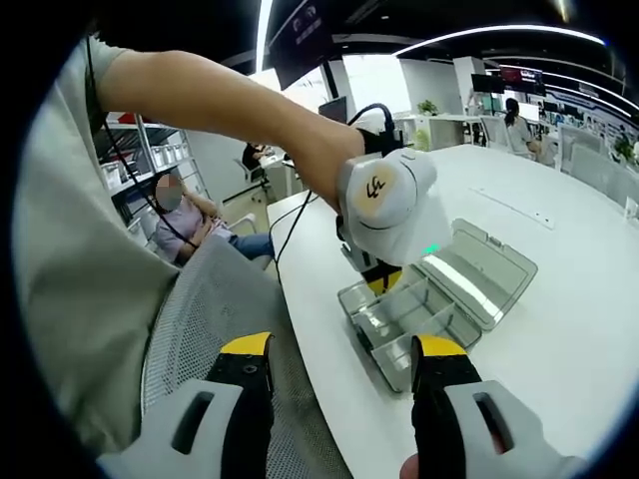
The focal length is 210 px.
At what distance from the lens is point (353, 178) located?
0.382ft

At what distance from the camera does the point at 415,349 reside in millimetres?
93

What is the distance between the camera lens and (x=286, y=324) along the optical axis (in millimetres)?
334

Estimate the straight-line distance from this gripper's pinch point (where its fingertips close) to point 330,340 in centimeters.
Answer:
16.8

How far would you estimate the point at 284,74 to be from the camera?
854 mm

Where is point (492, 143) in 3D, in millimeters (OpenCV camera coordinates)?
(1618, -1030, 1536)

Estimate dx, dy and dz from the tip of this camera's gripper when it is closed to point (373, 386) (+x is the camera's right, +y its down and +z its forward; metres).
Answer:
(0.034, 0.113, 0.075)

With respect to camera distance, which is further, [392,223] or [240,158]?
[240,158]

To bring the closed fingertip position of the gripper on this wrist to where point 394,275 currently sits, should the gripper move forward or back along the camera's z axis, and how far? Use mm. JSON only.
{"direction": "forward", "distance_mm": 119}

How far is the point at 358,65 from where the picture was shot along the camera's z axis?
332.6 centimetres

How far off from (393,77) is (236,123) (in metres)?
5.259

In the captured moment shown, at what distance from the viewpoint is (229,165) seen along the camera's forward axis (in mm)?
3581

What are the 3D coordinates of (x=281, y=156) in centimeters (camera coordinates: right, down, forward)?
(-67.7, -108.3, 240.5)

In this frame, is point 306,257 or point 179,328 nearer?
point 179,328

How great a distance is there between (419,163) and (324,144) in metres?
0.090

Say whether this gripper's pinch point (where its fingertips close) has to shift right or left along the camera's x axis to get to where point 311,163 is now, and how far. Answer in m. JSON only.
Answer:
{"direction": "left", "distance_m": 0.031}

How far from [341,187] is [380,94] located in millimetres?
5009

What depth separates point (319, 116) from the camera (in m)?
0.162

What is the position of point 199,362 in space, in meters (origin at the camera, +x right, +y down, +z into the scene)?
(-0.146, 0.129, 0.164)

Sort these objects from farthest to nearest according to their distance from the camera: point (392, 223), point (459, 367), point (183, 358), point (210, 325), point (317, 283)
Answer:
point (317, 283), point (210, 325), point (183, 358), point (392, 223), point (459, 367)

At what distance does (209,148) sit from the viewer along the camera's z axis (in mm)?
3276

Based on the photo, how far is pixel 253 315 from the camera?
0.294 m

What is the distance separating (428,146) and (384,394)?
419.2cm

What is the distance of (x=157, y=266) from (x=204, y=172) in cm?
432.8

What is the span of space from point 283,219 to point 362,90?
176.94 inches

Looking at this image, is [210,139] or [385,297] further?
[210,139]

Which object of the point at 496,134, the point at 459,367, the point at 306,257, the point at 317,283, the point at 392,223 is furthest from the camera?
the point at 496,134
